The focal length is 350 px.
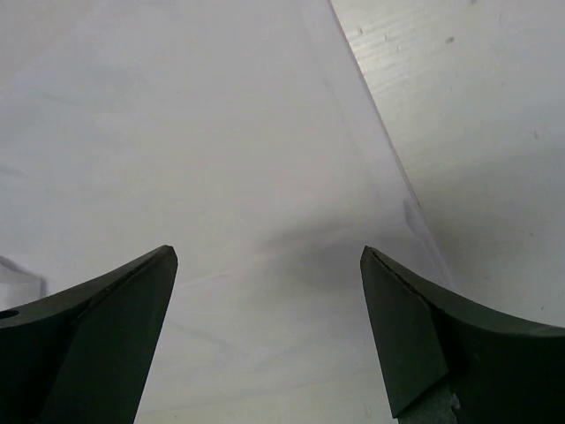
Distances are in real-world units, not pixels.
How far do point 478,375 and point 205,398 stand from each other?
0.302 metres

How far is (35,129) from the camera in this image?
289 mm

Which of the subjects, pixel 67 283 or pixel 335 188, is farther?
pixel 67 283

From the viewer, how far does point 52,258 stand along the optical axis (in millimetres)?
321

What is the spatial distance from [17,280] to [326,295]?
1.015 feet

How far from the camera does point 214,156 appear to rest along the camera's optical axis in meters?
0.252

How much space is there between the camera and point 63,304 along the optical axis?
0.271 ft

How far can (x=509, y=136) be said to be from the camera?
7.87 inches

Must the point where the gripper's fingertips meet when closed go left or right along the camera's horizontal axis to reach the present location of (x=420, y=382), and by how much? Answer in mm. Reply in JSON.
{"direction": "right", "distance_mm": 42}

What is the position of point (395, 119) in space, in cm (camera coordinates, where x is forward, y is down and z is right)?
(21.4, -6.1, 7.0)

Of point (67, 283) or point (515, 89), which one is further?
point (67, 283)

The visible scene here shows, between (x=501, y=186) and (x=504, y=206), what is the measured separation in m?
0.012

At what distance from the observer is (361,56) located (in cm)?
21.0

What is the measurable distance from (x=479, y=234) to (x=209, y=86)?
20.5 centimetres

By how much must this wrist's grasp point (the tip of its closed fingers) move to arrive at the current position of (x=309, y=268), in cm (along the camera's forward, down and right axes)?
(10.4, 2.1, 2.6)

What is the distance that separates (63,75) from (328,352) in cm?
30.1

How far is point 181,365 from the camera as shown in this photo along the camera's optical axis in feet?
1.015

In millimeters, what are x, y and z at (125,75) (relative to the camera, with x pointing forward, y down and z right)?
(255, -106, -117)

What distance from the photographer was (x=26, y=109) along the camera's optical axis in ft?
0.943

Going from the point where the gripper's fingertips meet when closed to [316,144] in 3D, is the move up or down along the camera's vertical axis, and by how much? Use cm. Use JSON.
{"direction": "up", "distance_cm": 6.5}

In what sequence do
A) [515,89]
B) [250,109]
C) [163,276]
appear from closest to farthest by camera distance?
[163,276] → [515,89] → [250,109]

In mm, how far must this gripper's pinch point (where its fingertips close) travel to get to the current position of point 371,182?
108

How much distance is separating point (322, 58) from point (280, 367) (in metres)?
0.233

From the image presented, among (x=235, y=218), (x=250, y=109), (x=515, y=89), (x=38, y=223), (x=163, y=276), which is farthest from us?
(x=38, y=223)

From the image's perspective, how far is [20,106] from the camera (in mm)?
288

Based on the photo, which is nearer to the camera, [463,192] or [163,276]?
[163,276]

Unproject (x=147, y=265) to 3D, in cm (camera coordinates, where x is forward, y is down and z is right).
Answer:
(12.0, 1.7, -4.7)
